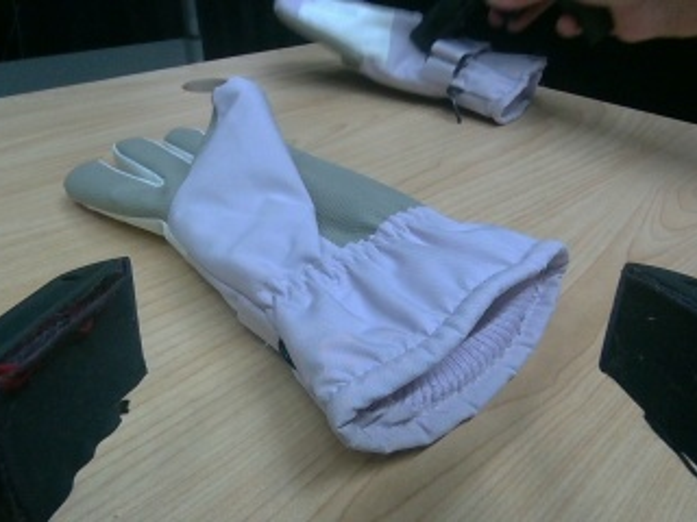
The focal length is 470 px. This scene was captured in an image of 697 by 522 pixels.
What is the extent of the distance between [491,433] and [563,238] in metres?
0.133

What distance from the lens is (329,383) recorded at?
0.127m

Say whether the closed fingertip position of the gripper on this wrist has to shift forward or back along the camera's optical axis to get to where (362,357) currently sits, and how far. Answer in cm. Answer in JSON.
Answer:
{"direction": "forward", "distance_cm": 1.8}

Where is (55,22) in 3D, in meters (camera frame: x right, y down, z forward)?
(-0.620, -0.505, 0.964)

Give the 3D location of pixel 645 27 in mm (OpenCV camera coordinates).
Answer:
(207, -164, 338)

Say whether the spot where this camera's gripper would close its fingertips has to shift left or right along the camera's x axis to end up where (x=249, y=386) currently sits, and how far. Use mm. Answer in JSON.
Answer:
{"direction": "left", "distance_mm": 39}

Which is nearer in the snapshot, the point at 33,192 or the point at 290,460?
the point at 290,460

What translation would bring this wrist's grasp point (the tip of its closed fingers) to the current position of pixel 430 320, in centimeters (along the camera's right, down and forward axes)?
(2.0, 1.0, 3.0)

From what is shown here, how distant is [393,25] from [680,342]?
1.361 feet

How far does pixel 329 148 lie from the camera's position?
1.080 ft

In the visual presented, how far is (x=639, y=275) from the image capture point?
0.084m

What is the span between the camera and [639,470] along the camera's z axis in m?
0.143

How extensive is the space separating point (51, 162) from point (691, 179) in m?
0.411

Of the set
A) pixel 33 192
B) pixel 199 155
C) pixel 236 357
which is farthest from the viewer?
pixel 33 192

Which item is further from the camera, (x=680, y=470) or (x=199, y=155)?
(x=199, y=155)

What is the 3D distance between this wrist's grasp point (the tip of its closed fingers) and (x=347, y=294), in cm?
4.5

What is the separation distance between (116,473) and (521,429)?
12.4 cm

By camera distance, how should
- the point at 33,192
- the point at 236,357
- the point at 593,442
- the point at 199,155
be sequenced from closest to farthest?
the point at 593,442 → the point at 236,357 → the point at 199,155 → the point at 33,192

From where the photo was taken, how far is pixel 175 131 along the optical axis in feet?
0.961

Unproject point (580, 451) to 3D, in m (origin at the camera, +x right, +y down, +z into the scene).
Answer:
(0.071, 0.059, 0.148)

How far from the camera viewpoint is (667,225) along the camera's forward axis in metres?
0.259

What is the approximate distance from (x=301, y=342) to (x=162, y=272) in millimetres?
103

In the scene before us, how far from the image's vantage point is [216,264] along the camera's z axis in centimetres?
17.5

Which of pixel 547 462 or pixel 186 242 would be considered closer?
pixel 547 462

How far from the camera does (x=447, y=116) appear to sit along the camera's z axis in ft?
1.279

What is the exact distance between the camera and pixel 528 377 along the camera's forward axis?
17.0cm

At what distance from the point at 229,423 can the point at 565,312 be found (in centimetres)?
14.1
